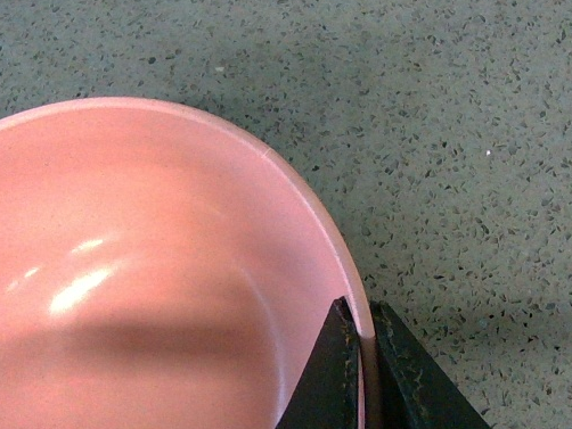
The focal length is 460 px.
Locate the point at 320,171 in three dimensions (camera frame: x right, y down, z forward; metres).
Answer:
(0.013, -0.016, 0.168)

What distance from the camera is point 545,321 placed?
0.471 ft

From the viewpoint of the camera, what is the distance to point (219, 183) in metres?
0.121

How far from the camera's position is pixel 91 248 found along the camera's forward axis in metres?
0.142

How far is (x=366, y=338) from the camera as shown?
0.281ft

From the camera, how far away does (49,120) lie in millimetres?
108

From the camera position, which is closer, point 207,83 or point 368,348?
point 368,348

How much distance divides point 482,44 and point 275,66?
0.084 meters

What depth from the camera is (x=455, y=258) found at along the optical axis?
0.153 metres

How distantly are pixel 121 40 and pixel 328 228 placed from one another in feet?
0.497

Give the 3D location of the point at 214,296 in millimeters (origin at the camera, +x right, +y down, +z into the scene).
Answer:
(-21, 25, 139)

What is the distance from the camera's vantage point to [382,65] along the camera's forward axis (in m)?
0.179

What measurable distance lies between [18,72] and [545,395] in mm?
235

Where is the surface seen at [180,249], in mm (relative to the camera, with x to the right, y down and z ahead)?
(-32, 11, 141)

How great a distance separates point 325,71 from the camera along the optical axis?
0.594 feet

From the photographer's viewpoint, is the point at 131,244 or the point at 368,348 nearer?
the point at 368,348

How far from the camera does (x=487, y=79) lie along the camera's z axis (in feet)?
0.566

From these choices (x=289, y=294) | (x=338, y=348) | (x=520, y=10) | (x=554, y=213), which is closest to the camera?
(x=338, y=348)

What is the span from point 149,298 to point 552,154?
0.487ft

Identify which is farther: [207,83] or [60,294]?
[207,83]

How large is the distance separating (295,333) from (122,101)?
75 millimetres

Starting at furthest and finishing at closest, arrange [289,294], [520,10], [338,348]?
[520,10] > [289,294] > [338,348]

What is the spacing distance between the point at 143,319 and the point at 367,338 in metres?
0.081
